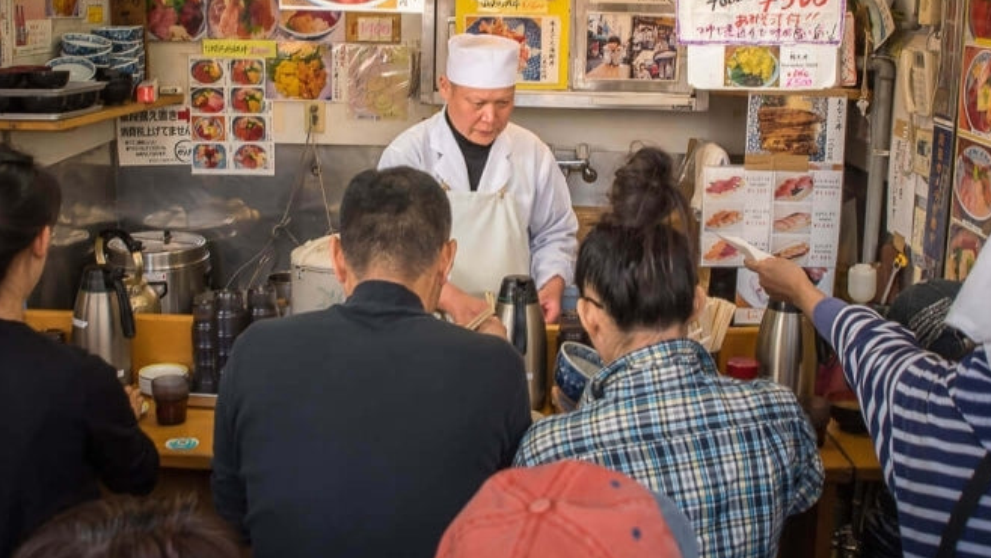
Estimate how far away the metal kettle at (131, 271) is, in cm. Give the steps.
Edge pixels: (102, 229), (160, 312)
Physical span across the view ≈ 36.9 cm
Span in pixels = √((160 - 102)² + (312 - 229)²) = 101 px
Focal length ≈ 1080 px
Distance = focal length × physical span / span in pixels = 1080 × 36.9 / 101 = 394.6 cm
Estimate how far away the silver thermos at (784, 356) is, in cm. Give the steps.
Edge pixels: (771, 299), (807, 399)
Physical span across the view ≈ 31.8 cm
Span in pixels = √((807 - 771)² + (399 - 299)²) = 106 px
Distance = focal length × physical span / span in pixels = 1080 × 31.8 / 106 = 324.0 cm
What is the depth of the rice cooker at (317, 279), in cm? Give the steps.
Edge pixels: (317, 238), (316, 310)
Physical span across the view ≈ 24.1 cm
Span in pixels = √((317 - 316)² + (310 - 238)²) = 72 px
Distance = focal length × physical span / span in pixels = 1080 × 24.1 / 72 = 361.5 cm
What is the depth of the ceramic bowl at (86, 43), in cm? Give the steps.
Edge pixels: (60, 43), (112, 46)
Physical span across the view ≈ 25.2 cm
Span in pixels = √((112 - 60)² + (46 - 43)²) = 52 px
Distance = focal length × physical span / span in pixels = 1080 × 25.2 / 52 = 523.4 cm
